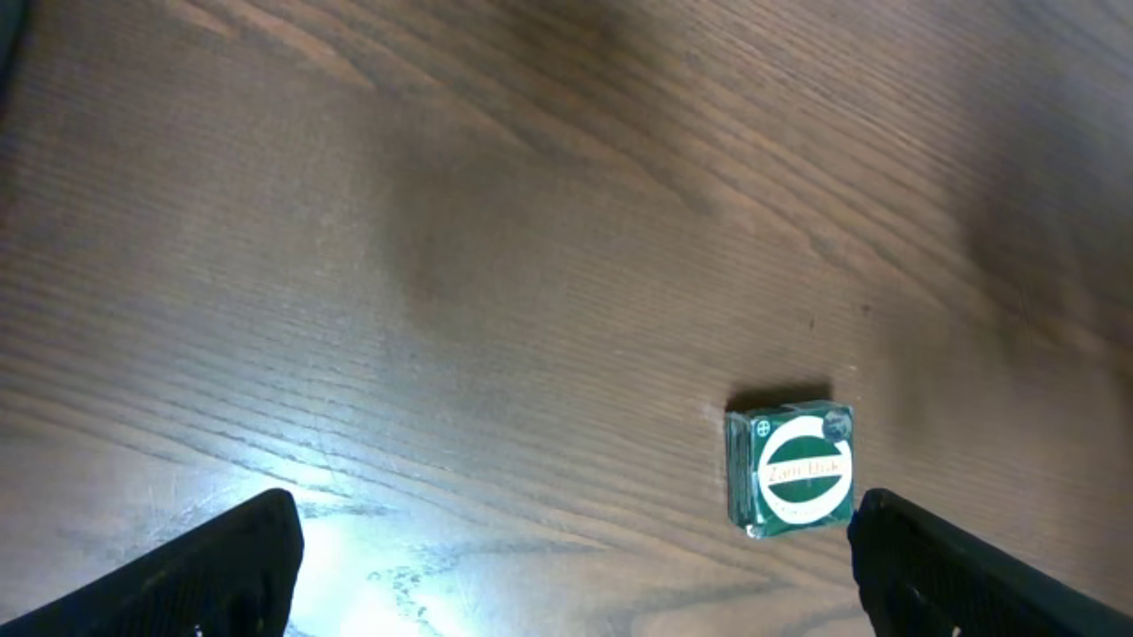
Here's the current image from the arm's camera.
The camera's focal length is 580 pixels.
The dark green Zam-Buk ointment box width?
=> 6.5 centimetres wide.
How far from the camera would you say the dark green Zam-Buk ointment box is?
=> Estimated at 29.0 centimetres.
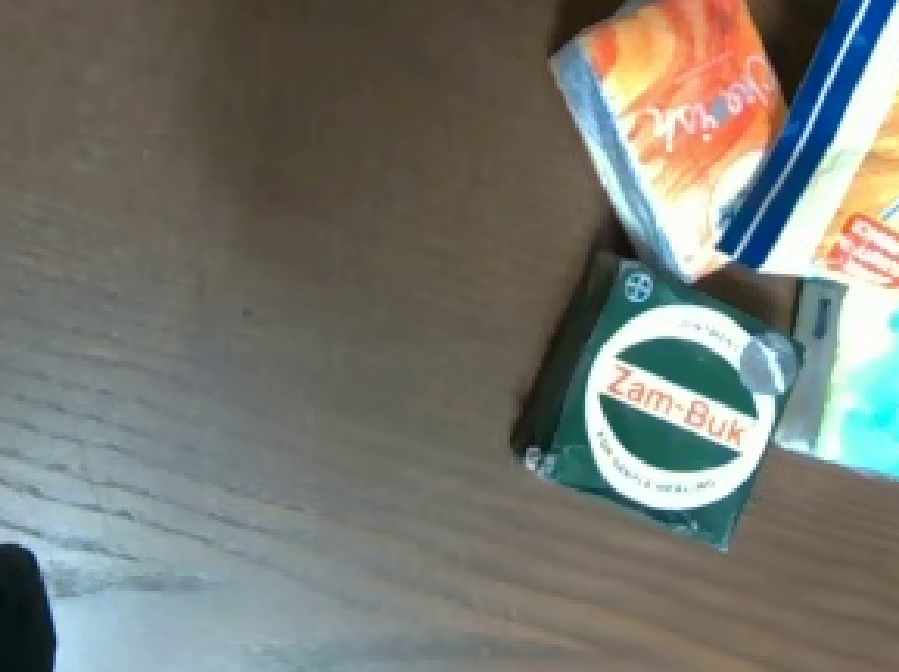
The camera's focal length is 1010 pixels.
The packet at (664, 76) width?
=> 5.3 centimetres wide.
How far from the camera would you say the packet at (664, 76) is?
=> Estimated at 26.5 centimetres.
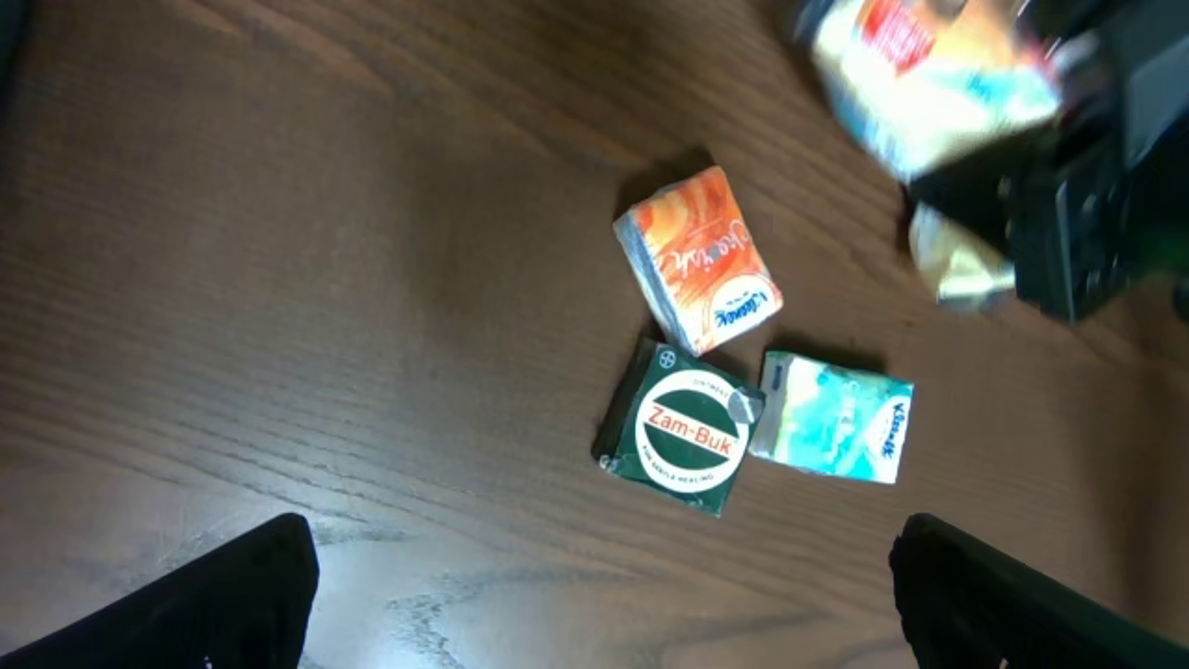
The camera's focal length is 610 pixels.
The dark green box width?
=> 6.6 centimetres wide.
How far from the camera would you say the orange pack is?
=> Estimated at 27.0 centimetres.
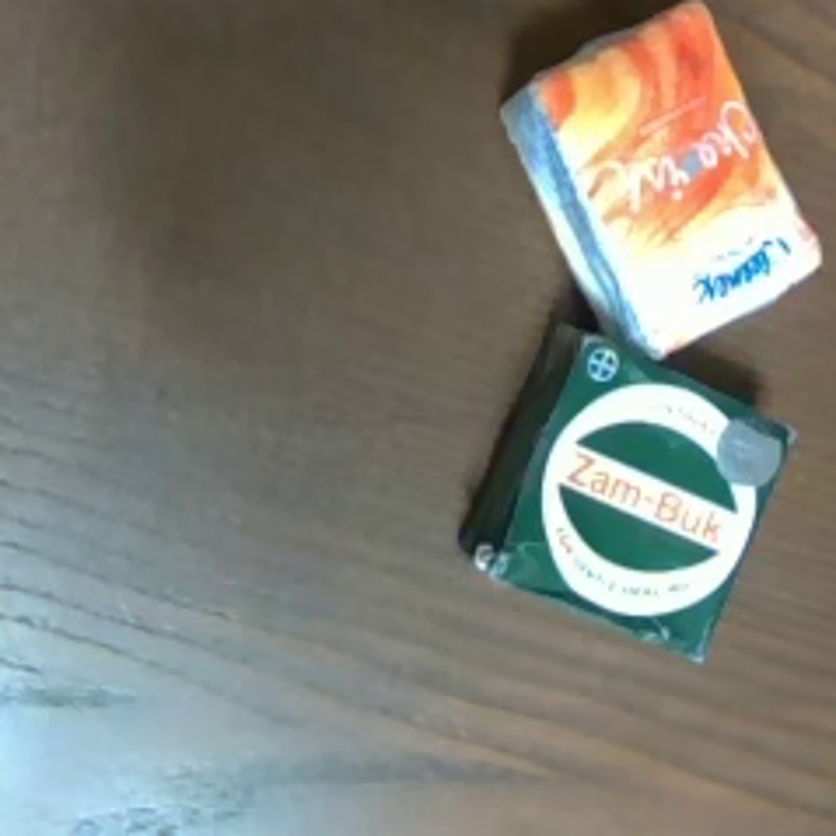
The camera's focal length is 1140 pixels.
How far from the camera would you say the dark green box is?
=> Estimated at 27.4 centimetres.
